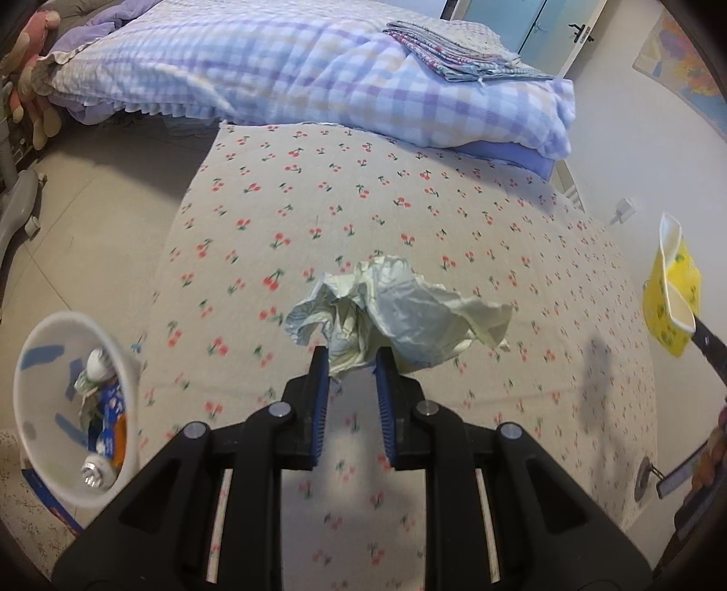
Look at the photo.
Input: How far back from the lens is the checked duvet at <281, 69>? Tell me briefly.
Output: The checked duvet at <281, 69> appears at a camera distance of 31.6 cm.
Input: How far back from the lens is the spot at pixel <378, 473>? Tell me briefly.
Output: The spot at pixel <378, 473> appears at a camera distance of 15.7 cm.
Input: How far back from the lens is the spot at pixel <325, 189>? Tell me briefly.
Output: The spot at pixel <325, 189> appears at a camera distance of 25.8 cm.
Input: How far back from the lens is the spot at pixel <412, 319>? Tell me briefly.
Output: The spot at pixel <412, 319> appears at a camera distance of 10.7 cm.
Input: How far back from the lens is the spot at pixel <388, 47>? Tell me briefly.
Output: The spot at pixel <388, 47> appears at a camera distance of 28.3 cm.
